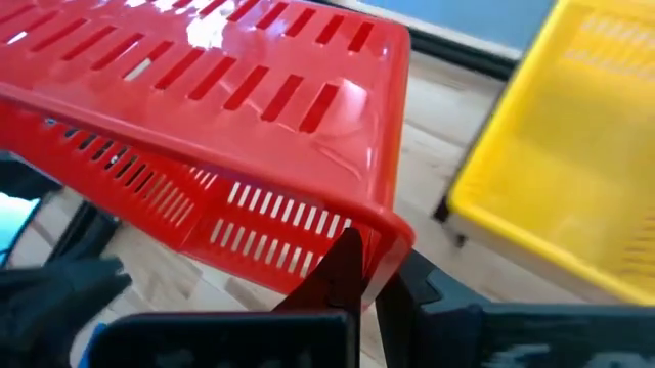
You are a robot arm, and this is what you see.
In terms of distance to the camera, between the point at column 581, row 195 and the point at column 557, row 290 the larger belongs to the point at column 557, row 290.
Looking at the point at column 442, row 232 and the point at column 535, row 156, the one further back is the point at column 442, row 232.
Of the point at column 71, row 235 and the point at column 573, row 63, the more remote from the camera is the point at column 71, row 235.
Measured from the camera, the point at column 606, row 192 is 9 inches away.
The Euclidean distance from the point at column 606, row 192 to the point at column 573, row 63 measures 4 inches.
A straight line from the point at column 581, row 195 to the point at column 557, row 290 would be 7 inches long.
